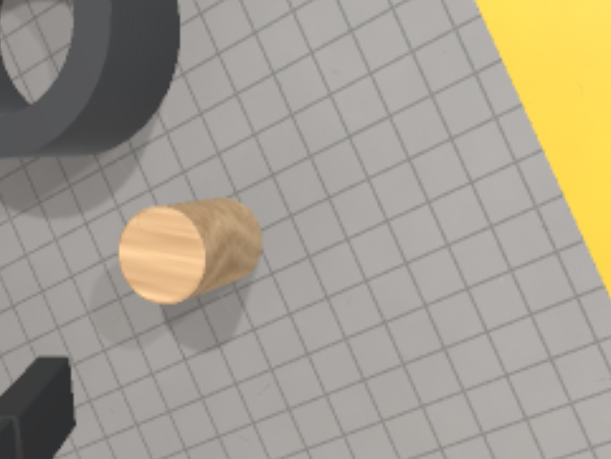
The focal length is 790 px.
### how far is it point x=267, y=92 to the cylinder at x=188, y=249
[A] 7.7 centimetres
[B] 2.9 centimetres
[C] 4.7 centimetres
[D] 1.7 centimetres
A

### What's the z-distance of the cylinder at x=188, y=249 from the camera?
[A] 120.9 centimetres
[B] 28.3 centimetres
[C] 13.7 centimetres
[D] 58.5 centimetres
B

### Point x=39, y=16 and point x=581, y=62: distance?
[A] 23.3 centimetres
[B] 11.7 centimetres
A

